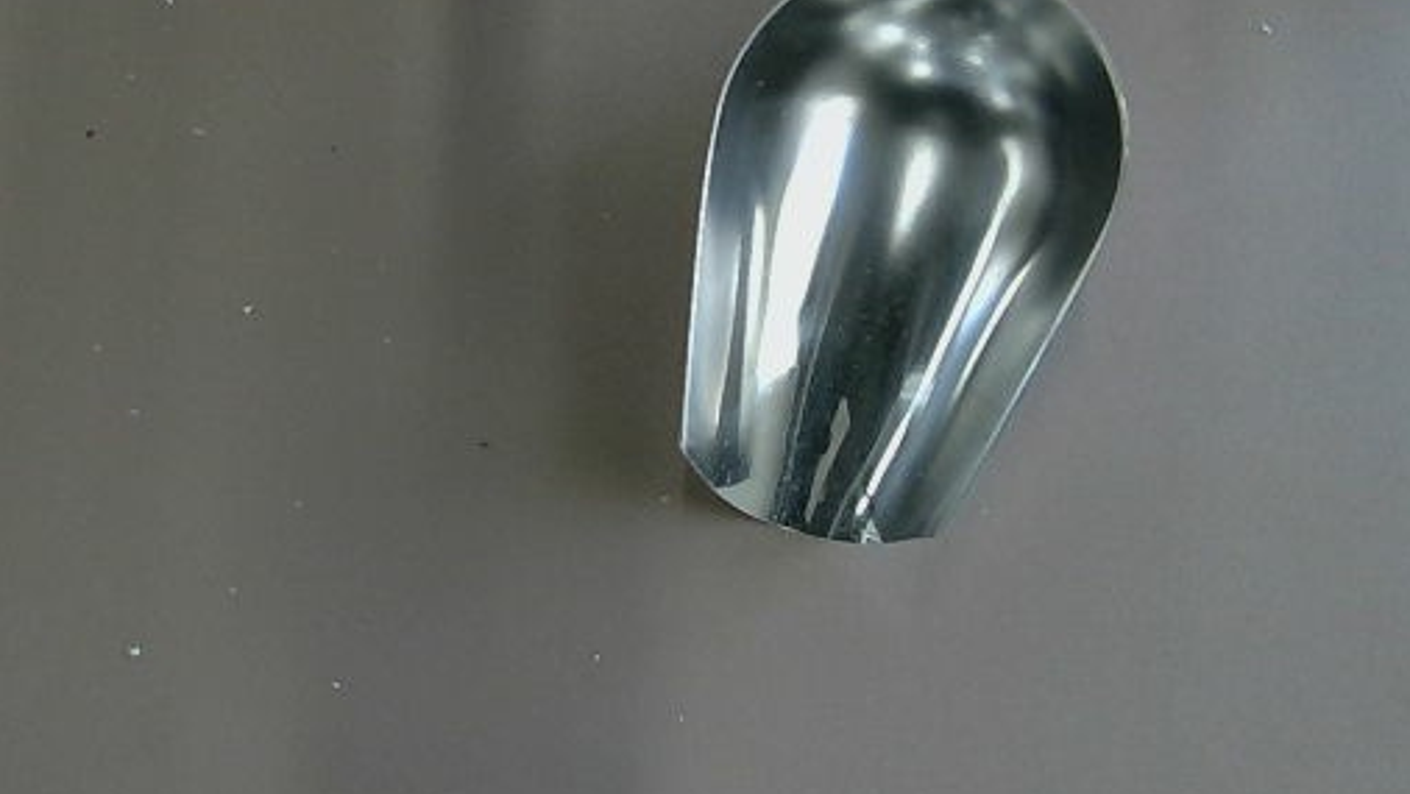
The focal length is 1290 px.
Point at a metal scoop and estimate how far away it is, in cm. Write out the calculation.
Pixel: (918, 151)
Edge pixels: (760, 28), (1122, 149)
Span in the image = √((1122 − 760)² + (149 − 28)²) = 382 px
Real span ≈ 9.0 cm
Distance = focal length × real span / span in the image = 1290 × 9.0 / 382 = 30.4 cm
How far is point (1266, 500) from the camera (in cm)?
33.0
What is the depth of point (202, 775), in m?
0.339
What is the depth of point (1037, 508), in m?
0.334
